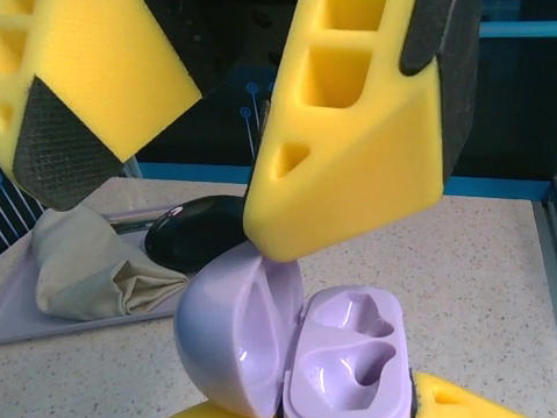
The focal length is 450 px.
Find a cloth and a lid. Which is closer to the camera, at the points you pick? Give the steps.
Cloth: at (93, 277), depth: about 47.8 cm
Lid: at (241, 306), depth: about 6.5 cm
Compare the depths: 6.5 < 47.8
Closer: lid
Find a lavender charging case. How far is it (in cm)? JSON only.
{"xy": [256, 347], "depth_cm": 6.8}
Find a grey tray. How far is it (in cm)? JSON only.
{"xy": [13, 318], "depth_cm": 50.4}
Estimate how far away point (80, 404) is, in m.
0.413
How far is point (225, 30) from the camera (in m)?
0.140
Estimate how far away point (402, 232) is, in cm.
58.9
